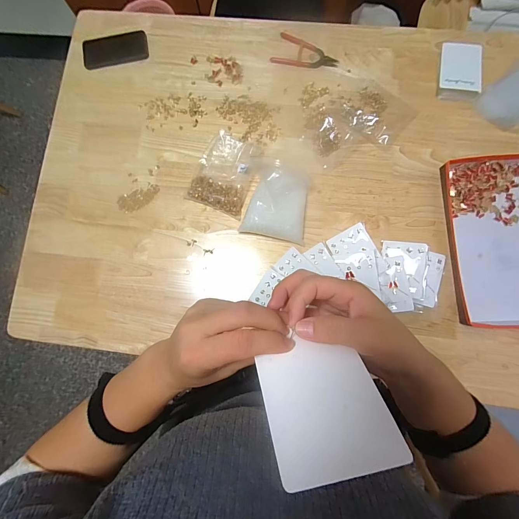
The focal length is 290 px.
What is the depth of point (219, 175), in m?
0.618
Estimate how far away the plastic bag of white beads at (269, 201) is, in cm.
60.4
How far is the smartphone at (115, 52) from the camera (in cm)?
70.7
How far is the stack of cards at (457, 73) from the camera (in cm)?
62.5
